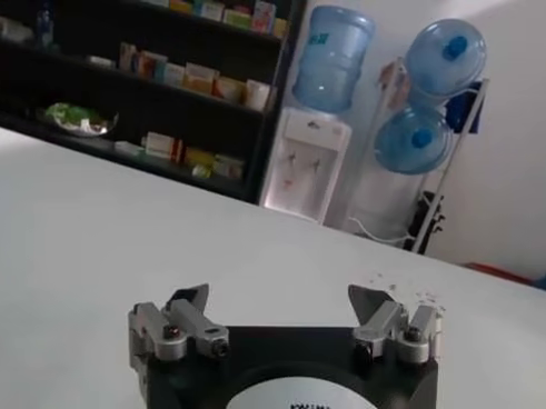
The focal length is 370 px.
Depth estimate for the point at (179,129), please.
About 1.90 m
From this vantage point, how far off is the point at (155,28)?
About 1.79 m
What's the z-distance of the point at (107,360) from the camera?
About 0.28 m
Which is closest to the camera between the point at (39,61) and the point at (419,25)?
The point at (419,25)
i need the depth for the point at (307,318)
About 0.40 m
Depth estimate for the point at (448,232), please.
About 1.90 m
